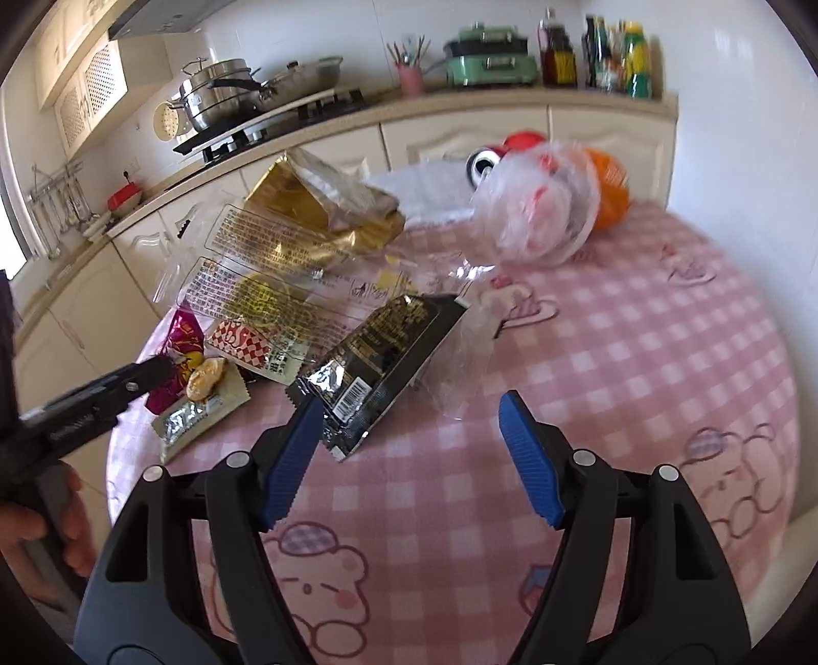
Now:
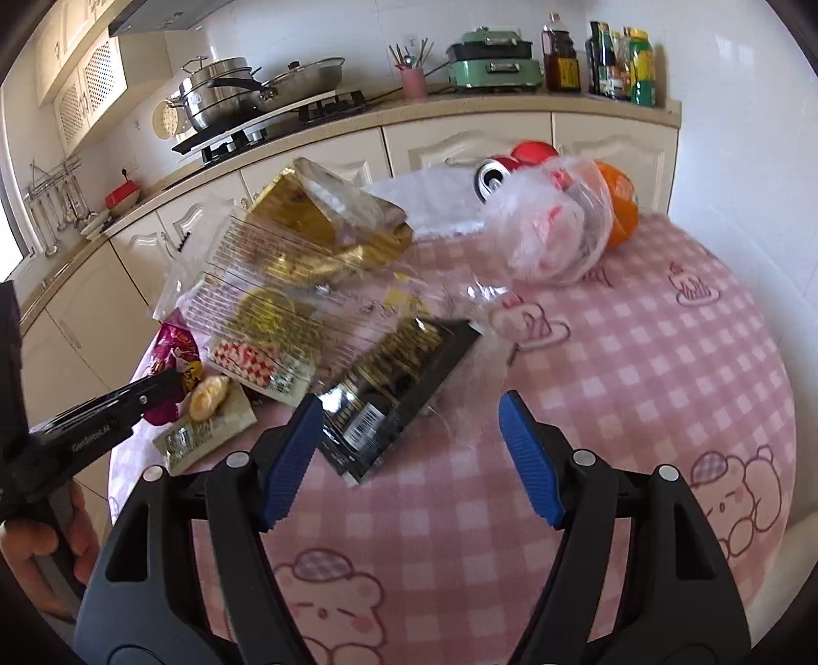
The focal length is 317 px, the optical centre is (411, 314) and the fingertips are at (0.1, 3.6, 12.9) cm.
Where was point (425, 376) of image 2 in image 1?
[411, 348]
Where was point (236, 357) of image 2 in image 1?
[233, 339]
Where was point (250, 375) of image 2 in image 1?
[246, 356]
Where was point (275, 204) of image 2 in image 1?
[270, 192]
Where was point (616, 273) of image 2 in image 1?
[606, 254]
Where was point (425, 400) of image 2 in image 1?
[412, 374]
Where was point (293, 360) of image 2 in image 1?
[287, 340]
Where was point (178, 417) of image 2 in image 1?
[176, 400]
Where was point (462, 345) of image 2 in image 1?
[449, 319]
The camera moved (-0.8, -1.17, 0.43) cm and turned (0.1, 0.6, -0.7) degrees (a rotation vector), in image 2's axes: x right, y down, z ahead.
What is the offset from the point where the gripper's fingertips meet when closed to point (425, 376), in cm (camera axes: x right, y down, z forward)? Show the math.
In image 1: (411, 348)
Lens distortion: small
With the camera's turn undone = (411, 348) rotated by (-0.1, -0.6, 0.7) degrees = (407, 349)
Shift in y = 349 - 376 = -27 px
Pixels from centre = 349 - 314 = 35 px
Depth = (focal length * move down - pixels from centre * move ahead) / shift = (317 * (-1.17) - 35 * 0.43) / (-27) = (-370.89 - 15.05) / (-27) = -385.94 / (-27) = 14.3 cm
Right of the camera = (x - centre x) * depth / focal length = (425 - 411) * 14.3 / 317 = 0.6 cm
Down from the camera = (y - centre y) * depth / focal length = (376 - 314) * 14.3 / 317 = 2.8 cm
Offset = (right, down, depth) - fingertips = (0.6, 2.8, 14.3) - (0.1, 3.6, 12.9) = (0.5, -0.8, 1.4) cm
Between the fingers? no
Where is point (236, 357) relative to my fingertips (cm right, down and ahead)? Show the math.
In image 1: (233, 339)
Lens distortion: too large to triangulate
Estimated depth ~ 17.6 cm
Right of the camera ~ -11.0 cm
Down from the camera ~ 2.7 cm
Offset = (right, down, depth) - fingertips = (-11.0, 2.7, 17.6) - (0.1, 3.6, 12.9) = (-11.1, -0.9, 4.7) cm
Between the fingers? no
